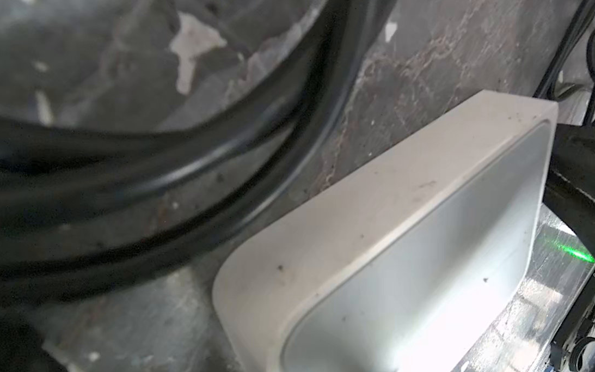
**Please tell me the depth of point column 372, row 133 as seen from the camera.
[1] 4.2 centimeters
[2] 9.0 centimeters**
2

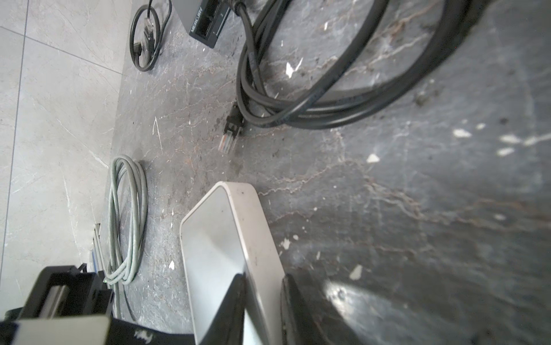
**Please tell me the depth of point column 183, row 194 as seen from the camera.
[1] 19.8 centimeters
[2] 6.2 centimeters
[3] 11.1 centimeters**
1

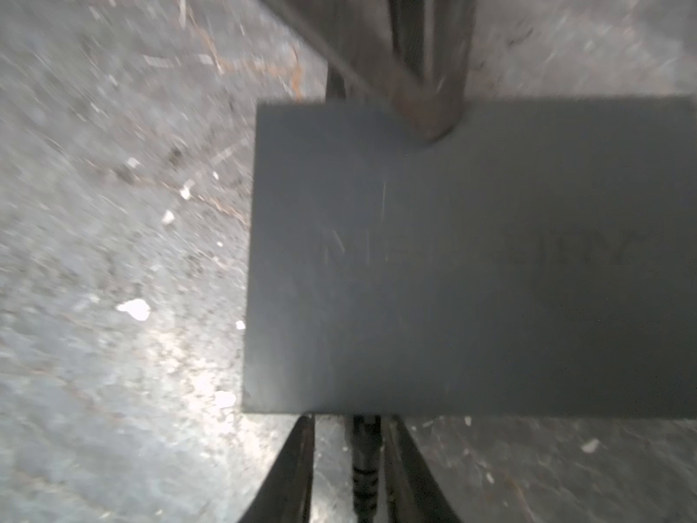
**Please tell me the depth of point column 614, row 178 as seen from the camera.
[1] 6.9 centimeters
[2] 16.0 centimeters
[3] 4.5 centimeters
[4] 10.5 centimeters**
4

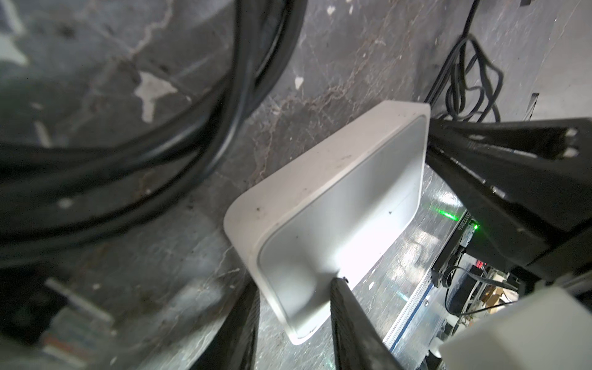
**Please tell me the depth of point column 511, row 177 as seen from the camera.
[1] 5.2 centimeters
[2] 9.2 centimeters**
2

